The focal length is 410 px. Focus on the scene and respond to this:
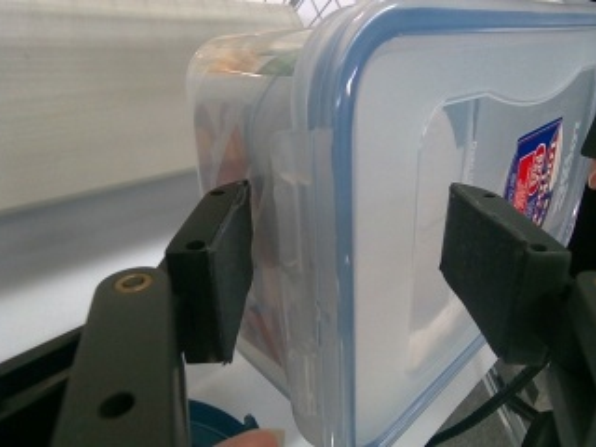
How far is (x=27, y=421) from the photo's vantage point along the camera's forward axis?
0.206 ft

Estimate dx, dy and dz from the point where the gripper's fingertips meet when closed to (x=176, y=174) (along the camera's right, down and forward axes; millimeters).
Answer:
(-99, -31, 191)

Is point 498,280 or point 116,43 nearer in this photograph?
point 498,280

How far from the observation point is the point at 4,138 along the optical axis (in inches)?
9.53

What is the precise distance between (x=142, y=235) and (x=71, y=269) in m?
0.047

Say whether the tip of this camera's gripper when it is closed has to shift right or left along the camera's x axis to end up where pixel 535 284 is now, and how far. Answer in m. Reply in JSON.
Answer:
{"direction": "right", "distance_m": 0.032}

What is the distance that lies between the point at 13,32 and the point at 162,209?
0.141 metres

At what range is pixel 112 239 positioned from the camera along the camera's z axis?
0.886 feet

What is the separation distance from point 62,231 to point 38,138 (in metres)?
0.058

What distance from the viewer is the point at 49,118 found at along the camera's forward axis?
259mm

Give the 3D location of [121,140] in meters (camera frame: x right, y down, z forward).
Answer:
(-0.118, -0.056, 0.279)

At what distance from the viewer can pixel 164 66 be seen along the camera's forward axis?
0.316m

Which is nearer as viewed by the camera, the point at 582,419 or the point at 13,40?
the point at 582,419

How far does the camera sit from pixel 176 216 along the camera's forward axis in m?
0.297

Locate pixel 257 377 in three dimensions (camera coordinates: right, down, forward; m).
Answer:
(-0.028, 0.110, 0.290)

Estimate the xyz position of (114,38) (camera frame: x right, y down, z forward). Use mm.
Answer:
(-133, -135, 301)

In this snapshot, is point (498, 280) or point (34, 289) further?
point (34, 289)

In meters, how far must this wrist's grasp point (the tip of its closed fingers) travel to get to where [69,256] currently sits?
0.211

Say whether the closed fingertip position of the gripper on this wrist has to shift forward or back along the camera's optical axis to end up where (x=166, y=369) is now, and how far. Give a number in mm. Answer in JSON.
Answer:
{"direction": "back", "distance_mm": 53}

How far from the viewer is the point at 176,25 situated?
1.099 feet

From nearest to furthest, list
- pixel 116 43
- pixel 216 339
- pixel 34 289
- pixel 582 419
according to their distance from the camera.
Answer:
pixel 582 419
pixel 216 339
pixel 34 289
pixel 116 43

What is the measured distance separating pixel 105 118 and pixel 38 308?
0.415 feet

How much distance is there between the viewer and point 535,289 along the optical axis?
0.237 feet

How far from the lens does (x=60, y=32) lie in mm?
281

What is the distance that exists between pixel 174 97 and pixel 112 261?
0.131 m

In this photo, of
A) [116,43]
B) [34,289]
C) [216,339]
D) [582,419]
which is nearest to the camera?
[582,419]

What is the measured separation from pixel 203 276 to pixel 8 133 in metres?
0.234
